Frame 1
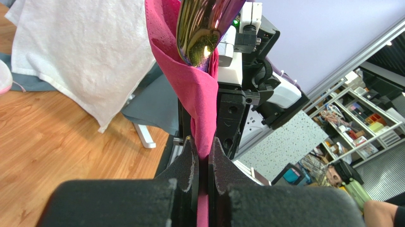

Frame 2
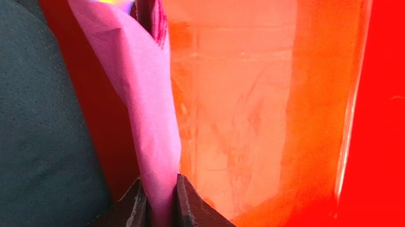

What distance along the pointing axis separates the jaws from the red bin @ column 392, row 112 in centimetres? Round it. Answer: 11
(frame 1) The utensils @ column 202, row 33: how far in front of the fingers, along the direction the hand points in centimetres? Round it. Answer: 2
